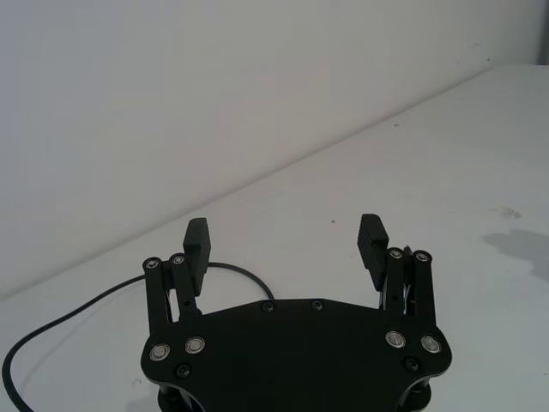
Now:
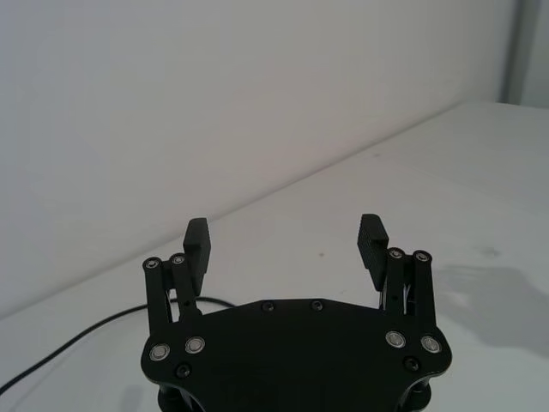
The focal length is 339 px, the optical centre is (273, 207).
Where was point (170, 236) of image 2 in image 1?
[180, 213]
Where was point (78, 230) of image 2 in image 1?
[88, 207]
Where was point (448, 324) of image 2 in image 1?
[464, 287]
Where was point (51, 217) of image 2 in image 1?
[60, 195]
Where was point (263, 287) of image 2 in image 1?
[272, 257]
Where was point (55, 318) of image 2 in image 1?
[70, 293]
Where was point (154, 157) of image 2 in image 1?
[159, 132]
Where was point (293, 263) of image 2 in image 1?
[303, 233]
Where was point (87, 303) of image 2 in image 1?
[100, 278]
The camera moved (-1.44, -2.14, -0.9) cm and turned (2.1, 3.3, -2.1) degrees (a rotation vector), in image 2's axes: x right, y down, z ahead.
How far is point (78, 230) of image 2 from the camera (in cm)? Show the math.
Same point in image 1: (88, 207)
Lens distortion: small
Corrected for the turn = (88, 207) rotated by (-2.1, -3.3, 2.1) degrees = (62, 212)
Disparity in y = 212 - 230 = -18 px
Pixels from centre = 212 - 207 = 5 px
Depth = (focal length * move down - pixels from centre * move ahead) / disparity = (339 * (-2.14) - 5 * (-0.9)) / (-18) = (-725.46 - (-4.5)) / (-18) = -720.96 / (-18) = 40.1 cm
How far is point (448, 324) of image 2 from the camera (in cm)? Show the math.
Same point in image 1: (464, 287)
Lens distortion: small
Corrected for the turn = (464, 287) rotated by (-2.1, -3.3, 2.1) degrees = (438, 304)
Disparity in y = 304 - 324 = -20 px
Pixels from centre = 304 - 207 = 97 px
Depth = (focal length * move down - pixels from centre * move ahead) / disparity = (339 * (-2.14) - 97 * (-0.9)) / (-20) = (-725.46 - (-87.3)) / (-20) = -638.16 / (-20) = 31.9 cm
